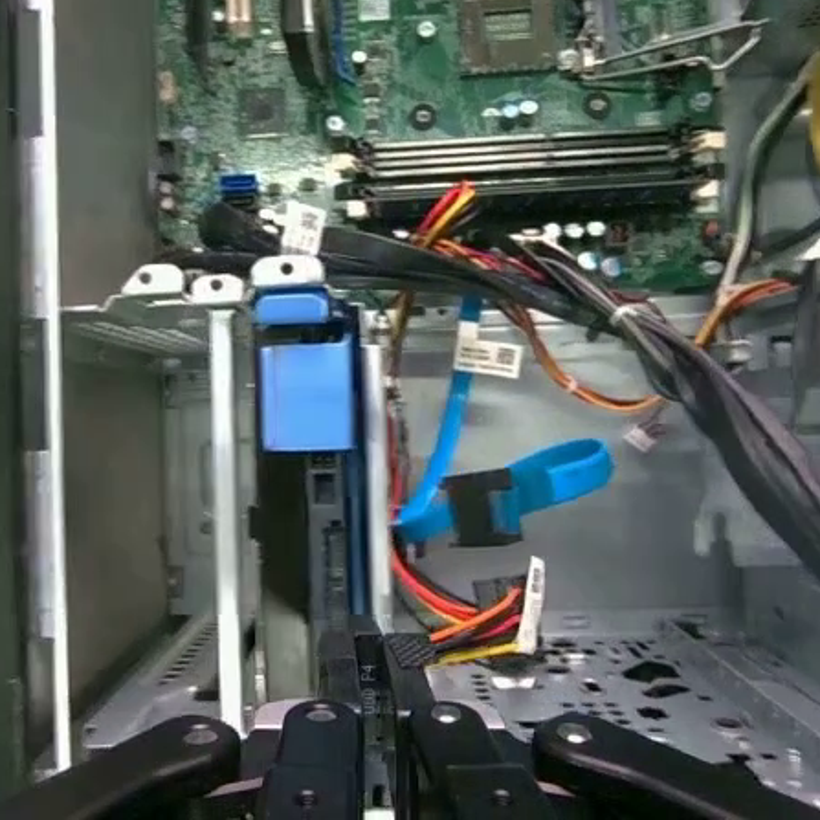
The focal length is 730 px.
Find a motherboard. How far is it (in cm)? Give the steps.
Position in the image: (351, 77)
Edge pixels: (158, 115), (718, 115)
Size in pixels = 718 - 158 = 560 px
Physical size ≈ 24.5 cm
Distance from the camera = focal length × physical size / size in pixels = 730 × 24.5 / 560 = 31.9 cm
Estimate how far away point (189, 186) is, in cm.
32.7
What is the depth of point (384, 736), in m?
0.13
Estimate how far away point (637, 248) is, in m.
0.31
